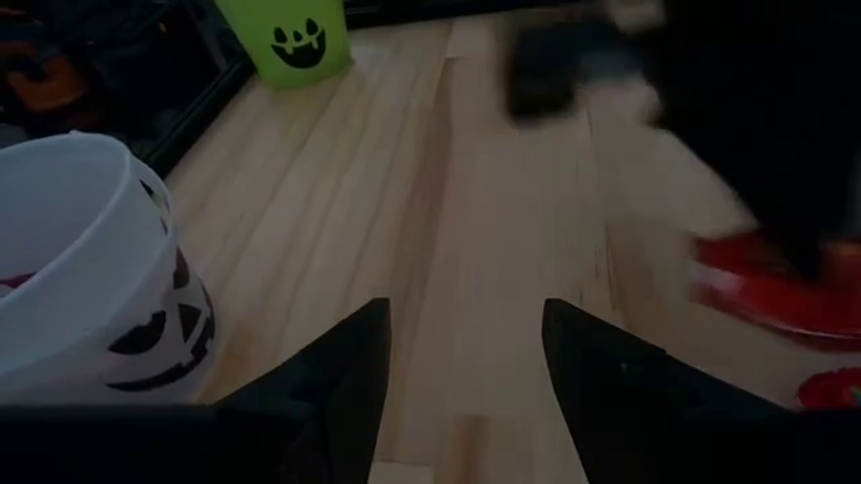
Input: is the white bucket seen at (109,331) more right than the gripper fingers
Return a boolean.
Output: False
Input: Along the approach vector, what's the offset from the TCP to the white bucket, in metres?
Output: 0.067 meters.
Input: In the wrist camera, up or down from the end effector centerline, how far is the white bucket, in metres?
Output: Looks like 0.044 meters down.
